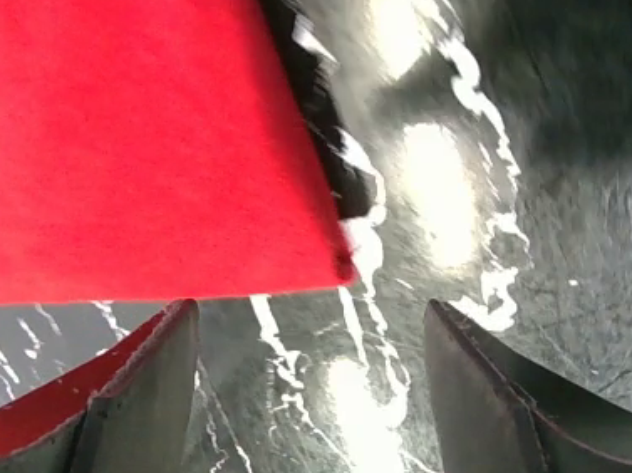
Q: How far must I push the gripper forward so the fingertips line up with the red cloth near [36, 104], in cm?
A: 7.6 centimetres
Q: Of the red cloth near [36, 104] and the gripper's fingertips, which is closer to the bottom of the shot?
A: the gripper's fingertips
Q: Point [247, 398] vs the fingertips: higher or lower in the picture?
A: lower
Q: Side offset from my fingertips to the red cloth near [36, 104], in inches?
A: left: 3.3 inches
